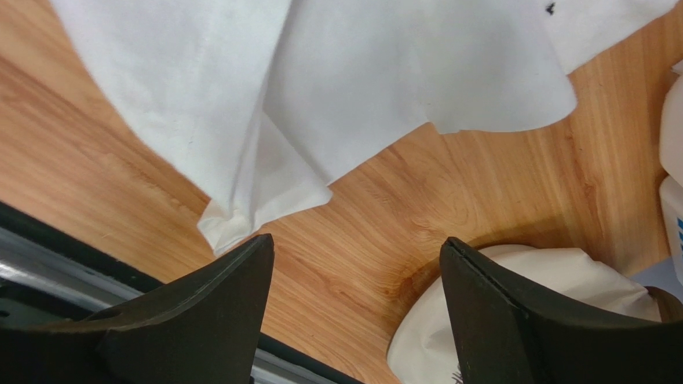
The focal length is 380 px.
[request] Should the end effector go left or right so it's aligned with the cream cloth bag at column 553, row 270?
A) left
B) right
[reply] B
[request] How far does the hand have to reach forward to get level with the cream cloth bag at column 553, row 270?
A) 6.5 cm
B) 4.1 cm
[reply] B
